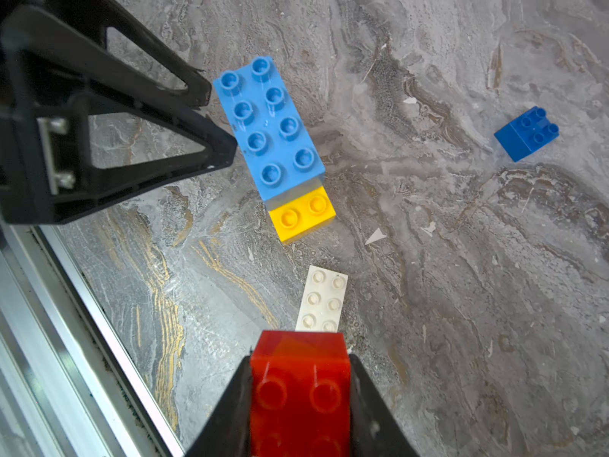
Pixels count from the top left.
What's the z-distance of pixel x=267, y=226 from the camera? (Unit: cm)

about 23.0 cm

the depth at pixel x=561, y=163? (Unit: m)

about 0.243 m

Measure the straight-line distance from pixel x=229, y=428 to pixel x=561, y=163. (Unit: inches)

about 13.1 in

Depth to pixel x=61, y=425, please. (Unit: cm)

about 20.2 cm

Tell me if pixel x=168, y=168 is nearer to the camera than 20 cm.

yes

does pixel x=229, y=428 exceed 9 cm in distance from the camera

no

